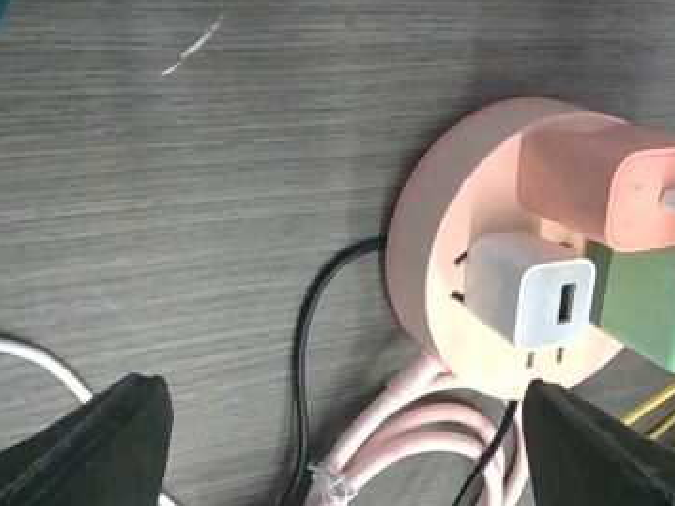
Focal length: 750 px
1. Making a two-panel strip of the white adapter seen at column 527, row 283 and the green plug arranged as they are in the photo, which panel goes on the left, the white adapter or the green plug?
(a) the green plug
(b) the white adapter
(b) the white adapter
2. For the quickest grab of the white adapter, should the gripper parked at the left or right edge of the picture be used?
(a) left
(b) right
(b) right
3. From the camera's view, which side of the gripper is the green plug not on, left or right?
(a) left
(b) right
(a) left
